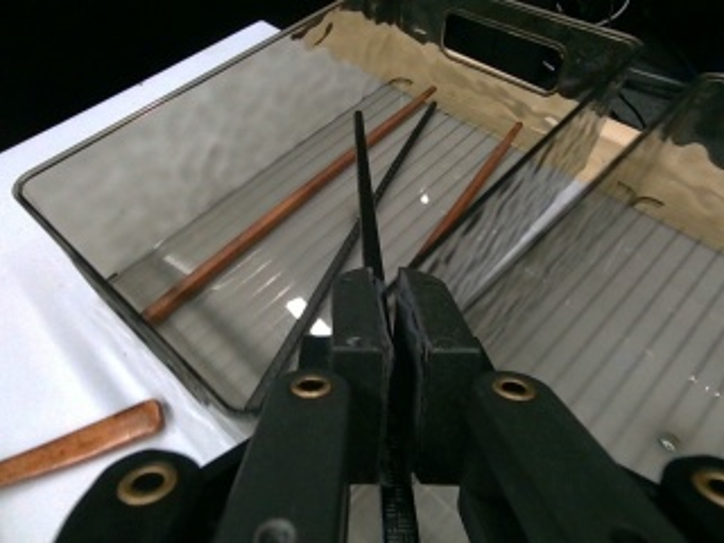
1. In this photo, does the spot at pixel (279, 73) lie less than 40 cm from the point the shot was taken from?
Yes.
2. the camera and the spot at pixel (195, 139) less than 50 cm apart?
Yes.
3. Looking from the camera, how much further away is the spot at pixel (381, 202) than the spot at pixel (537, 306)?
About 4.4 cm.
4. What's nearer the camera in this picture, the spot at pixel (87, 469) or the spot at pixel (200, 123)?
The spot at pixel (87, 469) is the nearer one.
